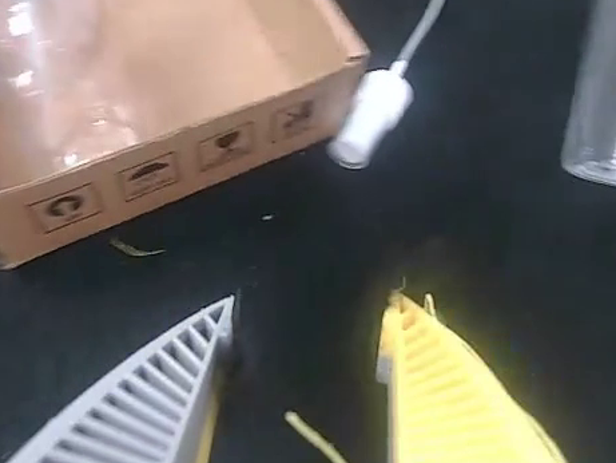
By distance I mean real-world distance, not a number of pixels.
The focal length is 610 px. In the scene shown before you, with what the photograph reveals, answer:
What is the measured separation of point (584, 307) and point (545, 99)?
0.113 metres

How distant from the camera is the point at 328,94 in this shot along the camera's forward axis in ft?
0.802

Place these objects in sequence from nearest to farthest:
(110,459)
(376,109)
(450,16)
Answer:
1. (110,459)
2. (376,109)
3. (450,16)

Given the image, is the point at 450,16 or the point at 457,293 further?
the point at 450,16

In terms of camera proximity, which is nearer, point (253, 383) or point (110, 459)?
point (110, 459)

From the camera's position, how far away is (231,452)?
0.731ft

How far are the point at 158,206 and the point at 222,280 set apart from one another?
0.142 ft

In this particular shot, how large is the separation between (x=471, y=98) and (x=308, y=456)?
191mm

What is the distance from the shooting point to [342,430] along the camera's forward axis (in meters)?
0.229

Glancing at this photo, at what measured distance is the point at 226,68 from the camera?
11.89 inches

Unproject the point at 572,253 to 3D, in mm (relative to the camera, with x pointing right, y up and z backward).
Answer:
(117, -10, -271)

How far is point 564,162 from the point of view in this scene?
294 mm

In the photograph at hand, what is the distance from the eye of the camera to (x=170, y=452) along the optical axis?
0.087 m

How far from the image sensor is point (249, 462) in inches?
8.74

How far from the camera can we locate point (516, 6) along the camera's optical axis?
343mm

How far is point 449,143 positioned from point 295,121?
8.5 cm

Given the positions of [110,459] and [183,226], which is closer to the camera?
[110,459]

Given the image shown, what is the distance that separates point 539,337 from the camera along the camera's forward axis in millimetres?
251

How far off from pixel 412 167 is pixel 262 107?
9.0 cm

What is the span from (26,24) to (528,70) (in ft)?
0.813

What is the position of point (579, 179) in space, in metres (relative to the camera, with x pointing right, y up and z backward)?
(0.129, 0.024, -0.290)

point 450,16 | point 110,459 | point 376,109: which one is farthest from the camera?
point 450,16

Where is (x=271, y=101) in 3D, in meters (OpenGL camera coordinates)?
(-0.013, 0.049, -0.225)
